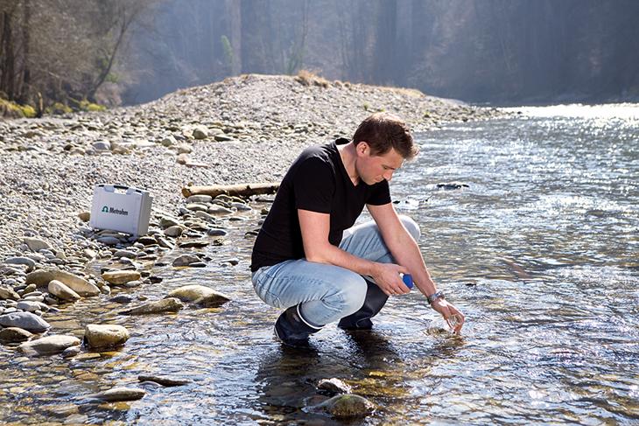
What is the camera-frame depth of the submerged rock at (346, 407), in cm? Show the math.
Edges: (318, 406), (375, 406)
Physical size across the view ~ 22.5 cm
Size in pixels = 375 - 318 = 57 px
Focal length ~ 790 px
Depth = focal length * physical size / size in pixels = 790 * 22.5 / 57 = 311.8 cm
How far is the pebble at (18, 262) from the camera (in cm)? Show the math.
Edges: (6, 259), (34, 268)
Physical size across the view ~ 20.2 cm
Size in pixels = sqrt((34 - 6)**2 + (268 - 259)**2) = 29 px
Depth = focal length * physical size / size in pixels = 790 * 20.2 / 29 = 550.3 cm
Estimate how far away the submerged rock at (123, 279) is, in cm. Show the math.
Edges: (102, 278), (141, 275)
Physical size across the view ~ 26.1 cm
Size in pixels = sqrt((141 - 102)**2 + (278 - 275)**2) = 39 px
Depth = focal length * physical size / size in pixels = 790 * 26.1 / 39 = 528.7 cm
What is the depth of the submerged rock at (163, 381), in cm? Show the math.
Edges: (137, 377), (187, 384)
Physical size across the view ~ 21.7 cm
Size in pixels = sqrt((187 - 137)**2 + (384 - 377)**2) = 50 px
Depth = focal length * physical size / size in pixels = 790 * 21.7 / 50 = 342.9 cm
